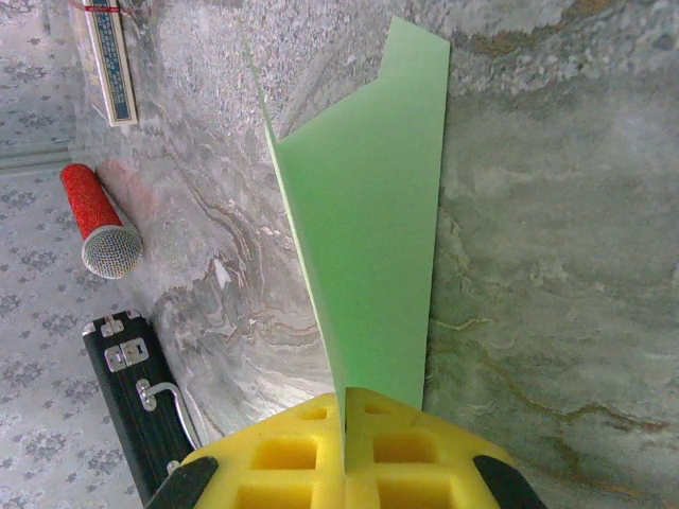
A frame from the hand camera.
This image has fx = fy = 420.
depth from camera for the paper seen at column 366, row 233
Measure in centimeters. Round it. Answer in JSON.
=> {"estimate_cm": 11}
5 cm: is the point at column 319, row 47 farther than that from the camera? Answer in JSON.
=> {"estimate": true}
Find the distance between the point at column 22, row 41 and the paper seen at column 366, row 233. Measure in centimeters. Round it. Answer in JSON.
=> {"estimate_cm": 64}
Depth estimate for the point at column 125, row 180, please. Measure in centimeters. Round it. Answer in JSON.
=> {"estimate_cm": 39}
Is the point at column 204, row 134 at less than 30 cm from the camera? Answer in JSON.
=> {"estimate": true}
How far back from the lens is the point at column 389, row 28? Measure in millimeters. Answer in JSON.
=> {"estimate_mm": 94}
